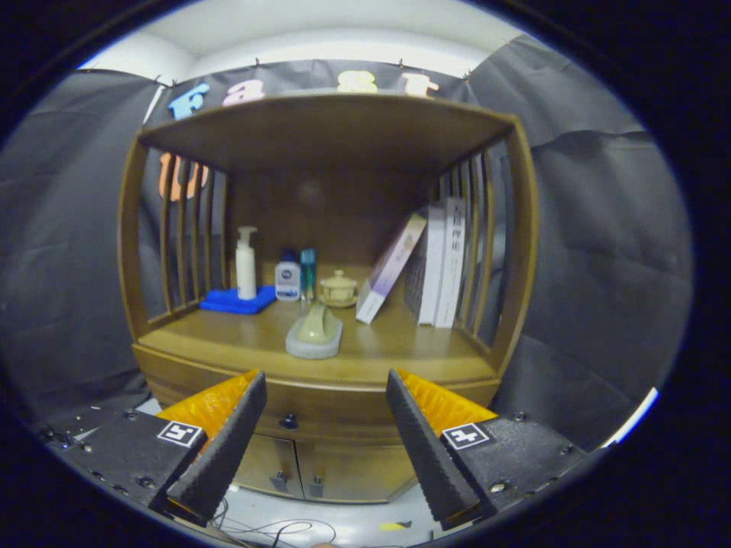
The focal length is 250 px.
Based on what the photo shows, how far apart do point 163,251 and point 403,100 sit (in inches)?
17.61

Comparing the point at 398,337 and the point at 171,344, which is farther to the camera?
the point at 398,337

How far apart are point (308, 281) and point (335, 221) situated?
0.581 feet

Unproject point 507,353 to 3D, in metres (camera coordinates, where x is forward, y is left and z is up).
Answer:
(0.259, -0.187, -0.113)

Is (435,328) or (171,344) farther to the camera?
(435,328)

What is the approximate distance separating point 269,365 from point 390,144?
43.1cm

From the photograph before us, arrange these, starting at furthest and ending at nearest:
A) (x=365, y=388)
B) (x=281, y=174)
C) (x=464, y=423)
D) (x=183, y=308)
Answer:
(x=281, y=174)
(x=183, y=308)
(x=365, y=388)
(x=464, y=423)

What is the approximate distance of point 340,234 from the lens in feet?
1.885

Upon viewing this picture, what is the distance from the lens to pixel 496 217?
85.6 centimetres

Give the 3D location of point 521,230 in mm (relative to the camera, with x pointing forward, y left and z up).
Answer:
(246, -191, 60)

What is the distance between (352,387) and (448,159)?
470 mm

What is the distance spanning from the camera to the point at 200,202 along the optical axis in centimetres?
44.3

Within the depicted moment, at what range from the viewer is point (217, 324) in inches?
14.72

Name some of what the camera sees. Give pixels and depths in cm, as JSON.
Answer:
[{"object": "drawer", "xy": [324, 415], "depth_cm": 25.1}, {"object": "white pump bottle", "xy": [246, 262], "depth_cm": 50.4}, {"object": "wooden cabinet", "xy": [324, 228], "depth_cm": 57.1}, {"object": "lidded cup", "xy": [338, 289], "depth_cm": 51.8}, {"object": "blue tray", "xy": [236, 301], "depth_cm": 45.0}]

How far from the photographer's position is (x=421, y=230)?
1.399 ft

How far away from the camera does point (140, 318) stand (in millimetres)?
254

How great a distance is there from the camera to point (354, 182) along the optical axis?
550mm

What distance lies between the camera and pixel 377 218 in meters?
0.570
